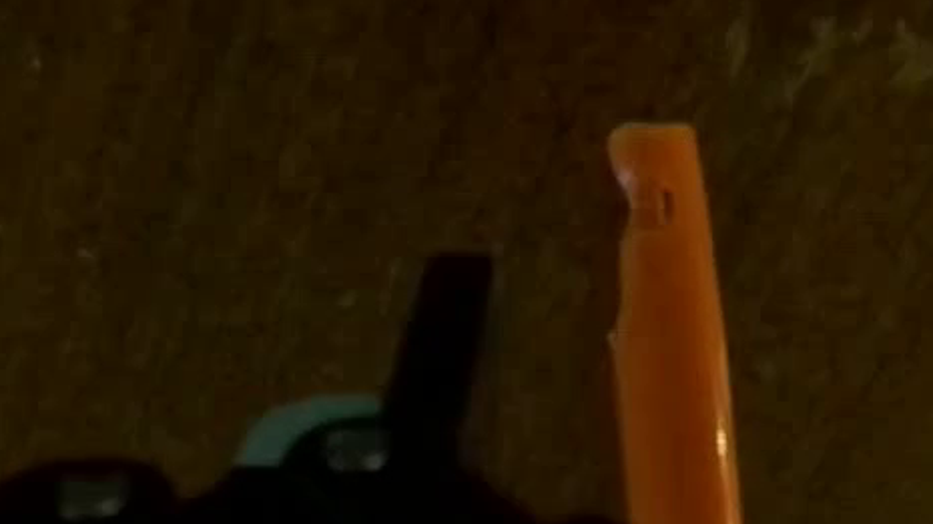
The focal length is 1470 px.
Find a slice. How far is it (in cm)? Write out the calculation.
Location: (681, 378)
Edge pixels: (612, 373), (729, 360)
Size in the image = √((729 − 612)² + (373 − 360)²) = 118 px
Real size ≈ 1.8 cm
Depth = focal length × real size ÷ size in the image = 1470 × 1.8 ÷ 118 = 22.4 cm
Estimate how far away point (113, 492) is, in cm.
10.8
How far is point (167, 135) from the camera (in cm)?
24.8
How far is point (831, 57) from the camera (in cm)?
25.2
